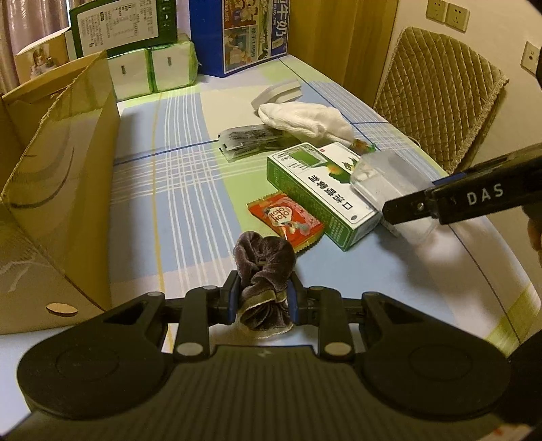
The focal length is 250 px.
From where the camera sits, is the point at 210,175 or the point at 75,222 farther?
the point at 210,175

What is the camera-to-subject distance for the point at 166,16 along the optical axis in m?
0.32

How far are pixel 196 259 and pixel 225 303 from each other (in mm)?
103

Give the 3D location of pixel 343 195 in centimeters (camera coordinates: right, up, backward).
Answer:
(6.9, 1.7, -21.3)

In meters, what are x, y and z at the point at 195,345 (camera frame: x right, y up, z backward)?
(-0.019, -0.037, -0.063)

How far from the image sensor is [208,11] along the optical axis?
370mm

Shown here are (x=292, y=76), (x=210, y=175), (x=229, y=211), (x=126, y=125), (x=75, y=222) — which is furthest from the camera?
(x=292, y=76)

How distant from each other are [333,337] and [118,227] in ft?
0.73

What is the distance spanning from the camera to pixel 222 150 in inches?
11.83

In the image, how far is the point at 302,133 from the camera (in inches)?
10.54

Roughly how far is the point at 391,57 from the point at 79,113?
1.04 metres

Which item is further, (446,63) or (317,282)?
(446,63)

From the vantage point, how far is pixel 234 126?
0.34 meters

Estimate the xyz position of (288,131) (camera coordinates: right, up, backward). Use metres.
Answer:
(0.027, 0.092, -0.268)

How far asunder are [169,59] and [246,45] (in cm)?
18.6

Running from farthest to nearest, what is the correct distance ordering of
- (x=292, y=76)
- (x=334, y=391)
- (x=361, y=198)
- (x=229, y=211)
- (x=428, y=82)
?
(x=428, y=82)
(x=292, y=76)
(x=229, y=211)
(x=361, y=198)
(x=334, y=391)

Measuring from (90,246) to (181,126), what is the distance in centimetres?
24.0

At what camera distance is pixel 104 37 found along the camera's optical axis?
0.992 ft

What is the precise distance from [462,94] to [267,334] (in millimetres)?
807

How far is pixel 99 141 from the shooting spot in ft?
0.74

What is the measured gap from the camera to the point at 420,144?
2.338 feet

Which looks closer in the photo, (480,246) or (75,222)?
(75,222)

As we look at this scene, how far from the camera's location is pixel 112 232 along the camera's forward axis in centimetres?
21.3
